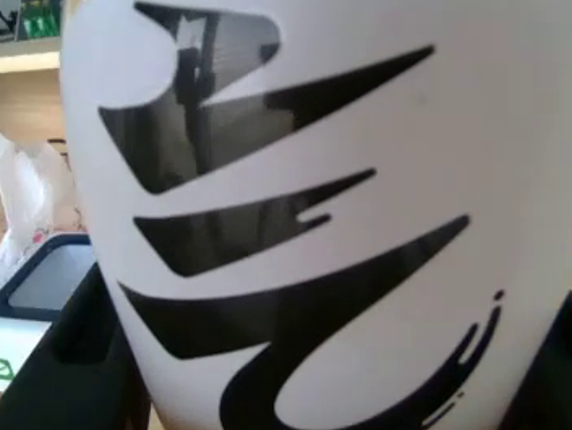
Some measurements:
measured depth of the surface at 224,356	0.066 metres
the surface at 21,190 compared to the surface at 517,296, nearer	The surface at 517,296
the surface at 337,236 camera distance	0.057 metres
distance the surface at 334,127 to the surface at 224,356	0.032 metres
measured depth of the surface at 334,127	0.053 metres
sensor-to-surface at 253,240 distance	0.058 metres
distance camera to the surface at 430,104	0.052 metres
